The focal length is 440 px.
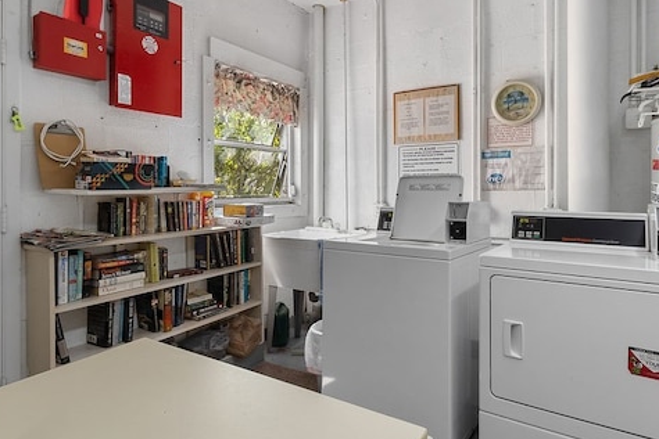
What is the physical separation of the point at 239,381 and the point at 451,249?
47.9 inches

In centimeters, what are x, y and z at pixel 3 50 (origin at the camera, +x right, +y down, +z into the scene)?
(-158, -82, 205)

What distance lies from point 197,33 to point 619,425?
3236 millimetres

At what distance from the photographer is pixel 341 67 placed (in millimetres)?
3994

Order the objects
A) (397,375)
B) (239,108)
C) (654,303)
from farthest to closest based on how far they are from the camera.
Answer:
(239,108) → (397,375) → (654,303)

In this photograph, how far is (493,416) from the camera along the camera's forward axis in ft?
6.35

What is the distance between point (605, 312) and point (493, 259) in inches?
17.4

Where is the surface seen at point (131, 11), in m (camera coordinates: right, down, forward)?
(-1.16, -1.22, 2.49)

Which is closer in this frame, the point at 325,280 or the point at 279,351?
the point at 325,280

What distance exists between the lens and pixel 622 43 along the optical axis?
9.33 ft

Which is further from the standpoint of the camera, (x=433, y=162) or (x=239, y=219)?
(x=433, y=162)

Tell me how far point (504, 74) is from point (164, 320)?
2937 mm

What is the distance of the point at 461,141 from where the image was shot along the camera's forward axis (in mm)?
3451

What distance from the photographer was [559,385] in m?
1.77

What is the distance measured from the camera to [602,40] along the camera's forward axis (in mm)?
2716

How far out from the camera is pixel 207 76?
311cm

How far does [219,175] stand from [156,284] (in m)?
1.18

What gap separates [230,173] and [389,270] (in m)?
1.85

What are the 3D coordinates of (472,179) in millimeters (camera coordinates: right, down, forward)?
(1088, -309, 3352)

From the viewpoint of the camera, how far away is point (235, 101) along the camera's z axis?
3.41m

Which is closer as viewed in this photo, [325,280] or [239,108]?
[325,280]

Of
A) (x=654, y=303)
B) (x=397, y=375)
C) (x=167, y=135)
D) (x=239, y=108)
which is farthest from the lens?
(x=239, y=108)

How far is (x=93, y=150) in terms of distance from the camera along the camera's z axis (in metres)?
2.45
